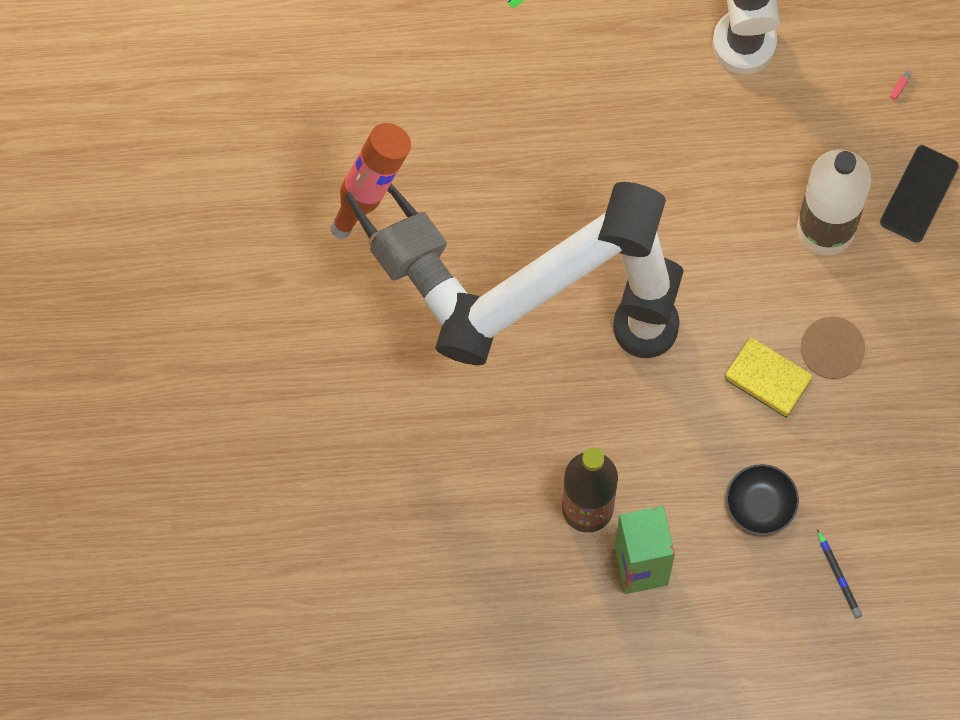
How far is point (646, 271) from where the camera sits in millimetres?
5149

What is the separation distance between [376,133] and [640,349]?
57.4 cm

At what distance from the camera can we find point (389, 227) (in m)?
5.175

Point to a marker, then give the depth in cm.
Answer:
[839,576], 538.4 cm

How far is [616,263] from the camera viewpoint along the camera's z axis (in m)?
5.524

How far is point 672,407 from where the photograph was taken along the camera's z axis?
5464 millimetres

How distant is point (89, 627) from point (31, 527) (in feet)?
0.570

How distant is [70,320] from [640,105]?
916mm

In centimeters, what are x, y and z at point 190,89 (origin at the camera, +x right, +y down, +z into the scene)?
(-43.8, -40.9, 559.9)

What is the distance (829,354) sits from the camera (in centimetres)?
548.1

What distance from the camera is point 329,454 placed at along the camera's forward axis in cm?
544.6

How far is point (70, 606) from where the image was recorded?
5386mm

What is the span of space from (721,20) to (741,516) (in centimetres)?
76.4

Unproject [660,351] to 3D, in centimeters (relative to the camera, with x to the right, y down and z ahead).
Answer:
(26.6, -1.3, 546.0)

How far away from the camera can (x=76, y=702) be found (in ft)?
17.545

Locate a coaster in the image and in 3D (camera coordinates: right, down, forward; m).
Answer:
(832, 347), at (0.522, -0.019, 5.484)
